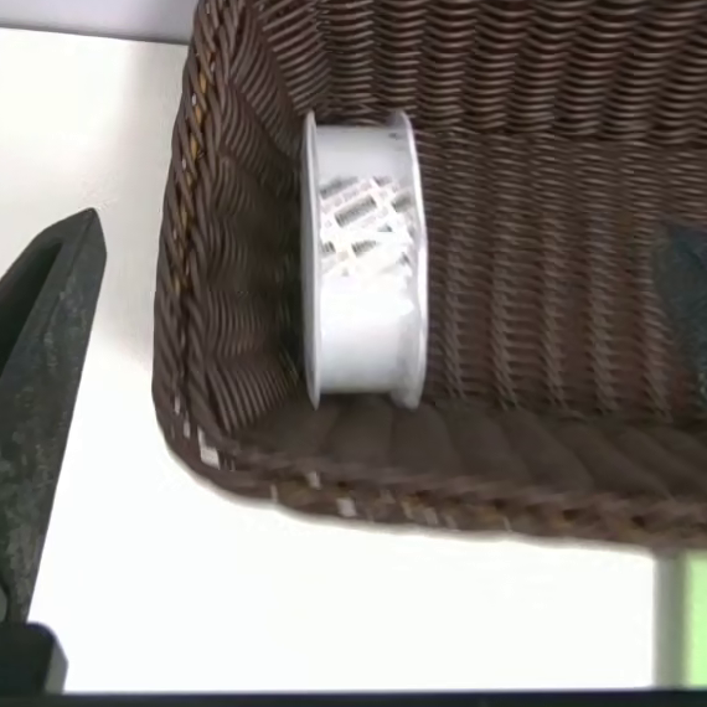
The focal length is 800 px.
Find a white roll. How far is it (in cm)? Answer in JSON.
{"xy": [361, 262], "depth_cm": 24.7}
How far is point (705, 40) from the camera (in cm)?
30.6
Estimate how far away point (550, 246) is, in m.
0.356
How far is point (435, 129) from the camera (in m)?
0.371
